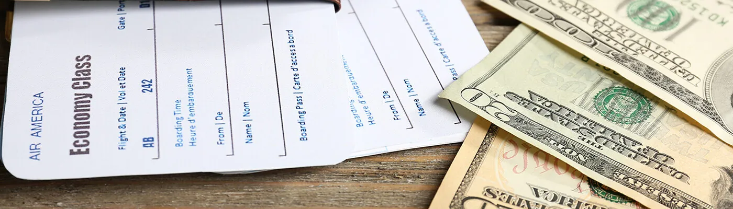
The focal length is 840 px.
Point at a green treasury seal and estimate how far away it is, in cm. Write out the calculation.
Location: (622, 105)
Opposite edges: (593, 99), (651, 111)
Size in pixels = √((651 − 593)² + (111 − 99)²) = 59 px
Actual size ≈ 1.6 cm
Distance from the camera = focal length × actual size ÷ size in pixels = 840 × 1.6 ÷ 59 = 22.8 cm
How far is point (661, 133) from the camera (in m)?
0.232
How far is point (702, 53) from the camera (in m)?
0.252
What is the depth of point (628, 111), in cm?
23.6
